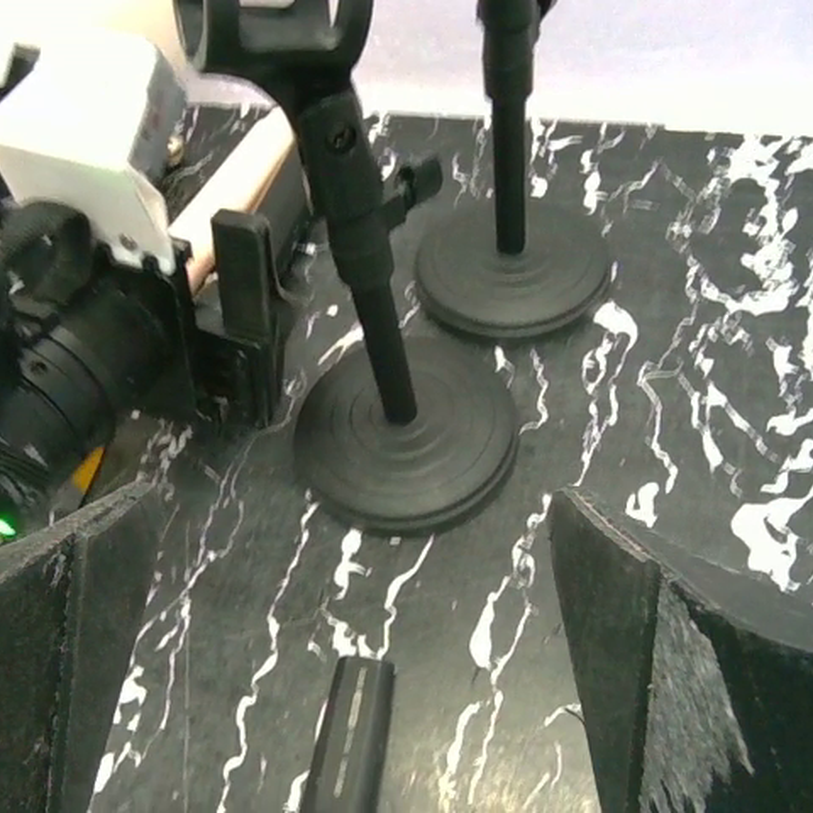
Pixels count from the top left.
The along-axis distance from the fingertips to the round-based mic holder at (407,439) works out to 0.133 m.
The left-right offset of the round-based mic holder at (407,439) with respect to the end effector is 0.017 m right.
